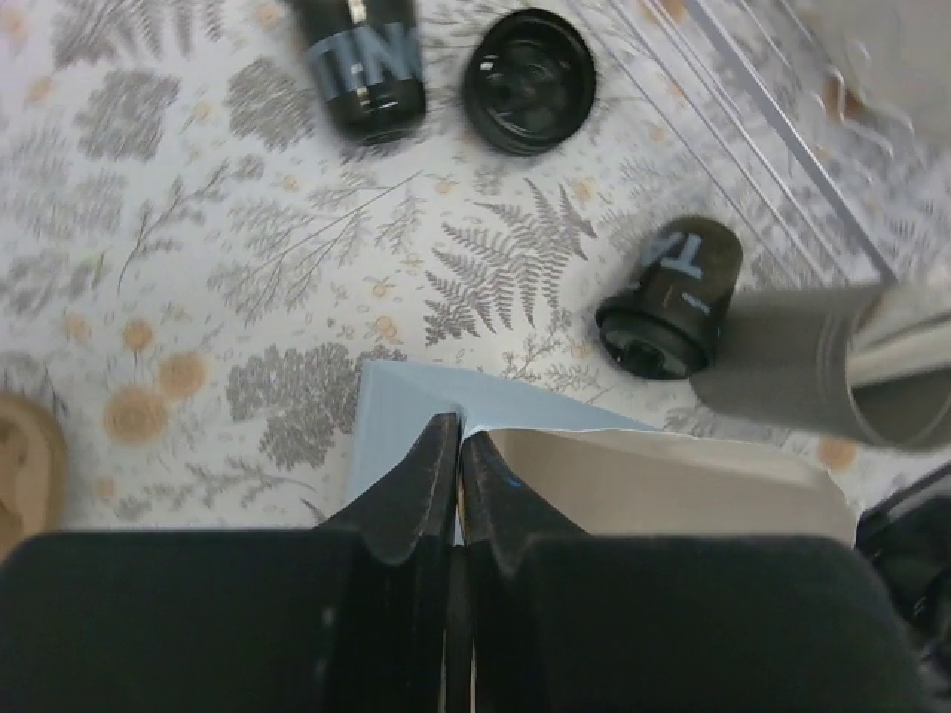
**Question:** Tell me if the loose black lid @ (529, 83) is wider than 6 cm.
**Answer:** yes

